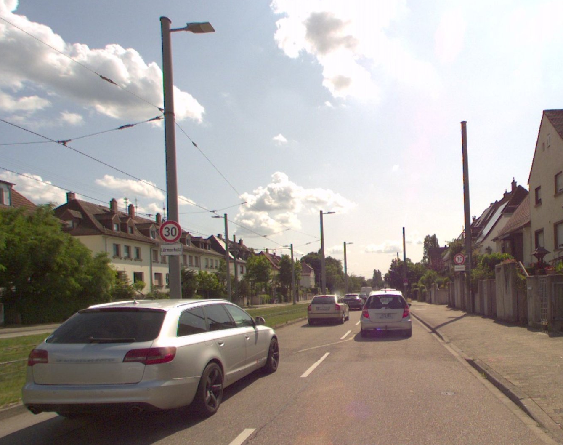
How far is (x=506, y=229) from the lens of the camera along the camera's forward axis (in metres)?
29.7

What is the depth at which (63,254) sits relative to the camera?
33.8 m

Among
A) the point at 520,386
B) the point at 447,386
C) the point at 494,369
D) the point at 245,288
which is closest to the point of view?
the point at 520,386

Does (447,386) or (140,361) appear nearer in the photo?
(140,361)

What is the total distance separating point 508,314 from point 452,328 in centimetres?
325

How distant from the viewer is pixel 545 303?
446 inches

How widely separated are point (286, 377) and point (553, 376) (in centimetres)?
457

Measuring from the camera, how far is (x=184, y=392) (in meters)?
4.64

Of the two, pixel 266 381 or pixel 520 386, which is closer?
pixel 520 386

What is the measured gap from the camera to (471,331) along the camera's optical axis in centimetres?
1241

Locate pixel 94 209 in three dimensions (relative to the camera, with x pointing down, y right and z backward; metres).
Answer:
(-0.94, -20.57, -55.43)

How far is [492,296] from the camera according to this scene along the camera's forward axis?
18.0 meters

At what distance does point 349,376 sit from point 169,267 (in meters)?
55.8

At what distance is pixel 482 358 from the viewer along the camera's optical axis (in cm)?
724

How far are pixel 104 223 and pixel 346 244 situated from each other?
95.8 feet

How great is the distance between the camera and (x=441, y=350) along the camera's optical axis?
9514 mm

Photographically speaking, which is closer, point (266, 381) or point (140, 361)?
point (140, 361)

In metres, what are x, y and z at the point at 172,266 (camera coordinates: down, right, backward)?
(6.28, -14.05, -61.32)

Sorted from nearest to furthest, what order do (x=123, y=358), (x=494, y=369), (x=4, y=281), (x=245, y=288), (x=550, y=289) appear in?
(x=123, y=358), (x=494, y=369), (x=550, y=289), (x=4, y=281), (x=245, y=288)

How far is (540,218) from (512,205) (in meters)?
16.5

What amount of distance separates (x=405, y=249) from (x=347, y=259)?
8750 millimetres

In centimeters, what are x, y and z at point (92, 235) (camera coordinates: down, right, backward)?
(175, -1837, -4838)

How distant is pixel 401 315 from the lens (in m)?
12.4
